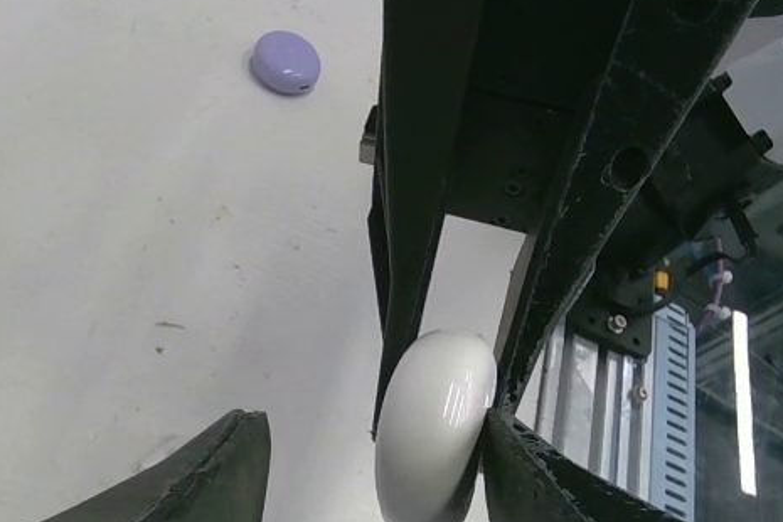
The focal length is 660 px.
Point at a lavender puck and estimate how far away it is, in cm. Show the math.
Position in the image: (287, 61)
Edge pixels: (255, 47), (317, 78)
Apparent size = sqrt((317 - 255)**2 + (78 - 47)**2) = 69 px
Physical size ~ 4.8 cm
Depth = focal length * physical size / apparent size = 660 * 4.8 / 69 = 45.9 cm
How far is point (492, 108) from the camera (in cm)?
16.5
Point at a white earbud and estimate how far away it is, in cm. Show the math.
Position in the image: (440, 396)
Edge pixels: (380, 422), (475, 444)
Apparent size = sqrt((475 - 380)**2 + (444 - 422)**2) = 98 px
Physical size ~ 2.1 cm
Depth = focal length * physical size / apparent size = 660 * 2.1 / 98 = 14.1 cm
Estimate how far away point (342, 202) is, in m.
0.45
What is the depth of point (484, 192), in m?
0.19
